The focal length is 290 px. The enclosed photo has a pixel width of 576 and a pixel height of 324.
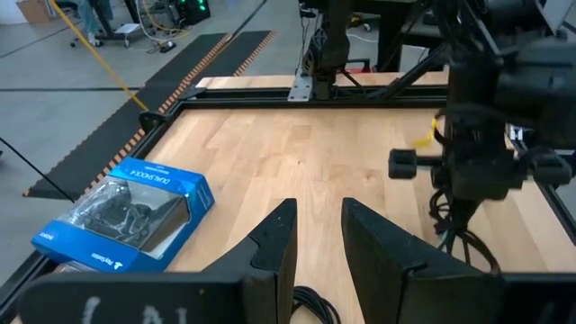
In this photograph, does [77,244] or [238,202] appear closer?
[77,244]

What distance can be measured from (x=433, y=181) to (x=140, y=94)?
3131mm

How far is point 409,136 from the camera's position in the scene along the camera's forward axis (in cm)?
57.9

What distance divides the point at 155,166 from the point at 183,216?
106mm

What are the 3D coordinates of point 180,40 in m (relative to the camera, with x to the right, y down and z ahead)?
(-1.555, -1.749, 4.096)

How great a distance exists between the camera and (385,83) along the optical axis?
742 mm

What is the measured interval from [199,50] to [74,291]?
4.090 meters

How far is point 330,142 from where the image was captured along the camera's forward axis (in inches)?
23.26

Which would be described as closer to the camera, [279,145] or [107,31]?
[279,145]

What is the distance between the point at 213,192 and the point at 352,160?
0.854ft

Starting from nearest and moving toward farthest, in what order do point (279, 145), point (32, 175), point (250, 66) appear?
point (279, 145) → point (32, 175) → point (250, 66)

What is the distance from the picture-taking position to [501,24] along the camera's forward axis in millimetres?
254

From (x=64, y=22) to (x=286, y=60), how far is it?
199.87 inches

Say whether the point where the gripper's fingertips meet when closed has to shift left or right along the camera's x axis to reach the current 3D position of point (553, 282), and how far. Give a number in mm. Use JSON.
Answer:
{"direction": "right", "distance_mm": 20}

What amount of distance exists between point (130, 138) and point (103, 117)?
583 millimetres

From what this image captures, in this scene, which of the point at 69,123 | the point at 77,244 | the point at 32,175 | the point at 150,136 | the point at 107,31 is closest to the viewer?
the point at 77,244

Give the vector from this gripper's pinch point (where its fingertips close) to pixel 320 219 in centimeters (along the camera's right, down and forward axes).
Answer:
(3.7, 6.6, 34.4)

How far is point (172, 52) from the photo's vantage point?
12.260 ft

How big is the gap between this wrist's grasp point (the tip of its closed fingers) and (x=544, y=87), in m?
0.232

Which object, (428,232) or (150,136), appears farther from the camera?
(150,136)

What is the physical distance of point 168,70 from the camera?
329.3 centimetres

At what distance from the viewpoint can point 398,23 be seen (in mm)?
875

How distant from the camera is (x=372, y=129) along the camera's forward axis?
0.608m

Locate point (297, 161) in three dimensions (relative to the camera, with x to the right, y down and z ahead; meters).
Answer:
(0.013, -0.006, 0.560)

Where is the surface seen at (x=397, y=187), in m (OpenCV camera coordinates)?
(0.177, 0.038, 0.483)

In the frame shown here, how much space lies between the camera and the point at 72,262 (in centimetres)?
38.2

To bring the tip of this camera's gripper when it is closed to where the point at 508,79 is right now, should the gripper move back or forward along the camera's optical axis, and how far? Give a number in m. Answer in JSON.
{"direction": "forward", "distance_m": 0.135}
